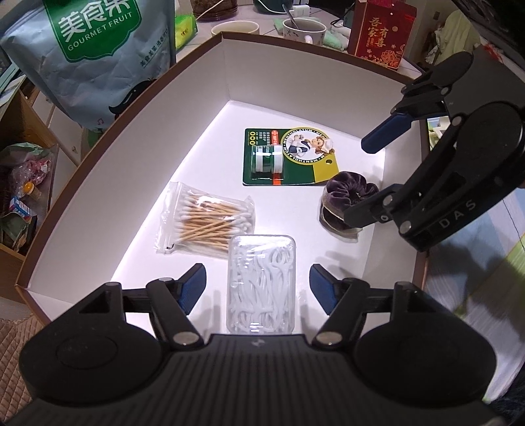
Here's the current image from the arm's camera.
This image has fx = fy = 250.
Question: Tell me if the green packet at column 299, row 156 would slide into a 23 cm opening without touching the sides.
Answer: Yes.

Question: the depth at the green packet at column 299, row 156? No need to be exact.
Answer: About 0.29 m from the camera.

